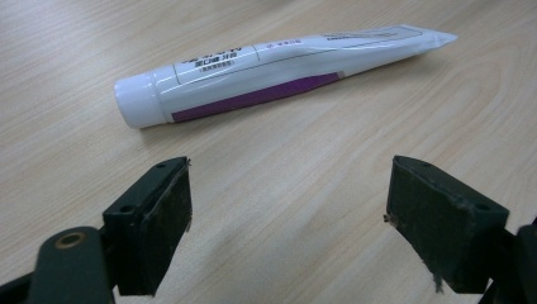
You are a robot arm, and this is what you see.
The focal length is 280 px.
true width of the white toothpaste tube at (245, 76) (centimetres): 3
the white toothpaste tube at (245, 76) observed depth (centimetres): 15
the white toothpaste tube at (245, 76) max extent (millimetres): 190
